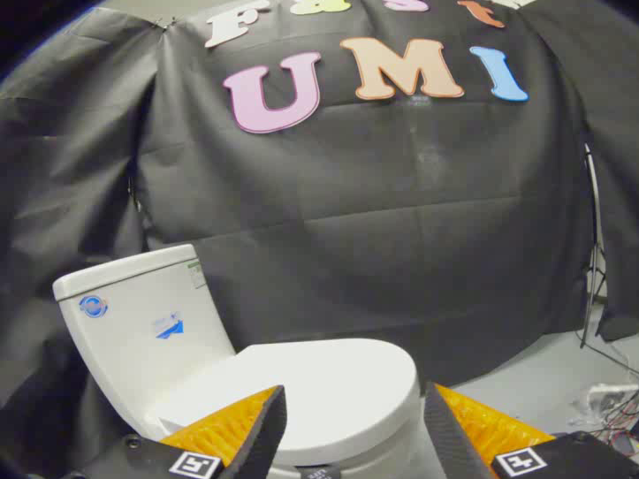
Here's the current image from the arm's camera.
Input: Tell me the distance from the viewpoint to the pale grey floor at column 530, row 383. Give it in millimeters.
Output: Around 587 mm.
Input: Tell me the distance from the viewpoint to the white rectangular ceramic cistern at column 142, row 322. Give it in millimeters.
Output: Around 457 mm.
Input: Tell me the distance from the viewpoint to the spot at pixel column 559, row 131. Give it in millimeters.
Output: Around 659 mm.
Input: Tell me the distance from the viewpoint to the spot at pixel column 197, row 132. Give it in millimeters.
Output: Around 803 mm.
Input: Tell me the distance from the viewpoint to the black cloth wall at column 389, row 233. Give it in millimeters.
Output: Around 739 mm.
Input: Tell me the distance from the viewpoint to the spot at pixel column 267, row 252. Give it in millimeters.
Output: Around 783 mm.
